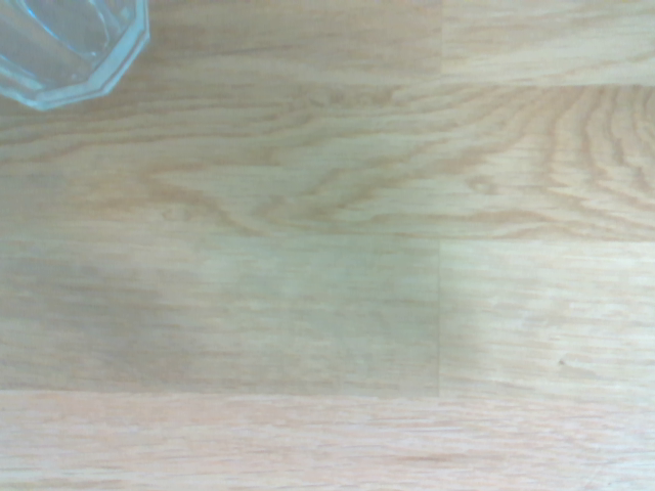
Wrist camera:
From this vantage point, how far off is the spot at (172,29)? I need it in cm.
Maybe 20.0 centimetres.
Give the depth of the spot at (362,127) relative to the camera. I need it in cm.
The depth is 19.9 centimetres.
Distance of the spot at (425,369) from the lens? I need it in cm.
About 20.0 centimetres.
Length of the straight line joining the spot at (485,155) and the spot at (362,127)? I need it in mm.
That's roughly 40 millimetres.
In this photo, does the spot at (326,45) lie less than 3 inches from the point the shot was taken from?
No
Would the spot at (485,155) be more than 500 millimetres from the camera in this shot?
No
